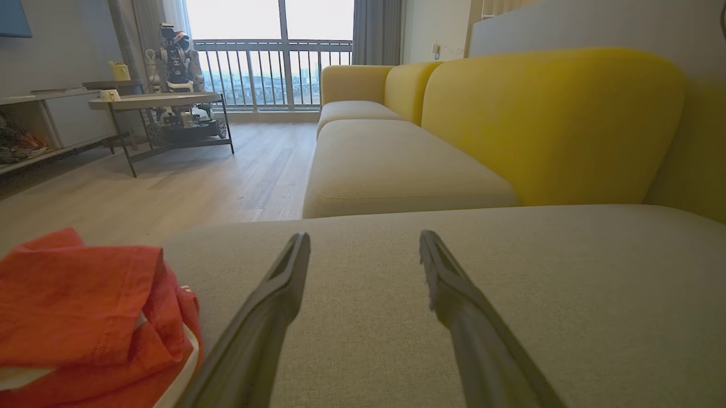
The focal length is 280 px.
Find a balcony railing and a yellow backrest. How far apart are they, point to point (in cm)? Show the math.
Balcony railing: at (261, 71), depth ≈ 311.8 cm
Yellow backrest: at (560, 115), depth ≈ 60.6 cm
Offset in the image plane ≈ 197.9 cm
Depth offset = 311.8 - 60.6 = 251.2 cm
Distance = √(offset in the image plane² + depth offset²) = √(197.9² + 251.2²) = 319.8 cm
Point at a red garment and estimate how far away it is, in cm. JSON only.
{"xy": [79, 288], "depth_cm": 18.9}
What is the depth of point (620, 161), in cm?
60.6
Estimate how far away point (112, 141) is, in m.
2.04
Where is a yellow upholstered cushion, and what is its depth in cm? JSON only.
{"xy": [354, 83], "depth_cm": 239.8}
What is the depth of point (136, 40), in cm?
247.2
